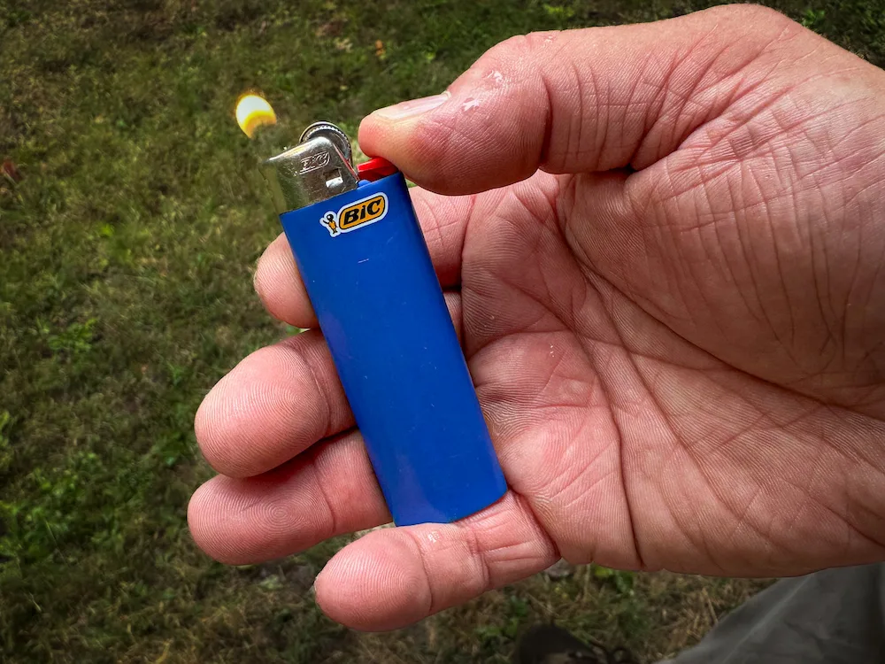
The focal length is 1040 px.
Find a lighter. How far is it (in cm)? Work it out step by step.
Pixel: (387, 328)
Edge pixels: (309, 129), (457, 515)
Size in pixels = √((457 − 309)² + (515 − 129)²) = 413 px
Real size ≈ 7.7 cm
Depth = focal length × real size ÷ size in pixels = 1040 × 7.7 ÷ 413 = 19.4 cm
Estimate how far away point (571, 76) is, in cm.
18.7
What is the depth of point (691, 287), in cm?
19.2
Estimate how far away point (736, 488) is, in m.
0.20
